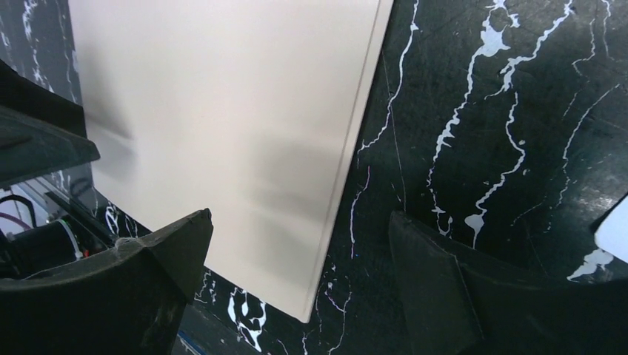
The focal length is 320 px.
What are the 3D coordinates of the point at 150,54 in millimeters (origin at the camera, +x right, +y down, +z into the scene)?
(-115, -89, 223)

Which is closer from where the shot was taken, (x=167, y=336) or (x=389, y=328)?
(x=167, y=336)

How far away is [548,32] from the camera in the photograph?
101 millimetres

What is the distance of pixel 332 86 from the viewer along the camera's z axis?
150mm

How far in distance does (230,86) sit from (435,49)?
0.380 feet

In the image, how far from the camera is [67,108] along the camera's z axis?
0.273m

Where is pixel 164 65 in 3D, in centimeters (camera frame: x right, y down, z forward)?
(-10.2, -7.9, 21.7)

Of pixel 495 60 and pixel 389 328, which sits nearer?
pixel 495 60

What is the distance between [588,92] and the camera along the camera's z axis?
0.100 meters

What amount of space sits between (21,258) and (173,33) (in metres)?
0.362

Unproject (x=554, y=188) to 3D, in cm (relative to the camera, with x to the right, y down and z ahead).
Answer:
(8.5, 0.3, 11.3)

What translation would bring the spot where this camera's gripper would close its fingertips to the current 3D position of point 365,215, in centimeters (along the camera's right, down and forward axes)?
(3.3, 0.0, 1.3)

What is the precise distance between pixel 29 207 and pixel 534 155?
68.2 cm

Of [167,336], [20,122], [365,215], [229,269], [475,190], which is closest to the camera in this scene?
[167,336]

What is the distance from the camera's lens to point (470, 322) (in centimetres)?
7.4

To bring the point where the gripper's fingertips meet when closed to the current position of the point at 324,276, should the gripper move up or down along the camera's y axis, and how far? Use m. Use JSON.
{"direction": "down", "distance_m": 0.039}

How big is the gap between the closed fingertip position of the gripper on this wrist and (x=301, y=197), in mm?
34

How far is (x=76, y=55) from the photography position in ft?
0.963

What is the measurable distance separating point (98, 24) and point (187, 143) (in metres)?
0.128

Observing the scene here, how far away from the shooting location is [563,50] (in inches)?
3.96

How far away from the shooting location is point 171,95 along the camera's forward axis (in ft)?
0.727

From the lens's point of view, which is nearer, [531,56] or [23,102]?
[531,56]

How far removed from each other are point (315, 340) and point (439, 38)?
19.1cm

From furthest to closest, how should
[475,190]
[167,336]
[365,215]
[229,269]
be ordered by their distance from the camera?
[229,269]
[365,215]
[475,190]
[167,336]

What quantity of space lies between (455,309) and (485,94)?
0.078 meters

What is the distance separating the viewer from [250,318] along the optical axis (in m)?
0.251

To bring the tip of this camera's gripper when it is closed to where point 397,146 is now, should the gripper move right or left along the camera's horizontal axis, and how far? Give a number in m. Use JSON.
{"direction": "right", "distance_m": 0.044}
